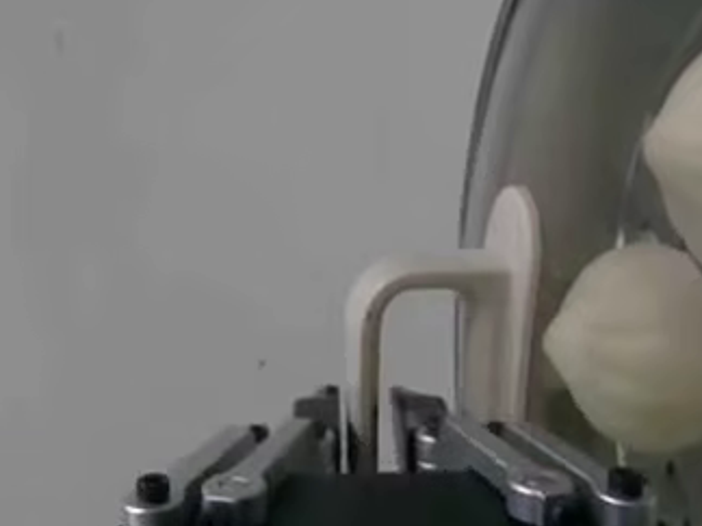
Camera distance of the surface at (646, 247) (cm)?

26.9 cm

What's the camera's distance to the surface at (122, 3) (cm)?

46.6 cm

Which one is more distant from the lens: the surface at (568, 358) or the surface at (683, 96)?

the surface at (568, 358)

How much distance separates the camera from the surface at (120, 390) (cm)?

51.1 cm

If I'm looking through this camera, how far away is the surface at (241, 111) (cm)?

48.3 cm

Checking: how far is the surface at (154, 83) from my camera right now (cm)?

47.6 cm

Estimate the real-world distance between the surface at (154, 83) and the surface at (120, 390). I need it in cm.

21.9 cm

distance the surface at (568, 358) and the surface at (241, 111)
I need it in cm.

29.8 cm

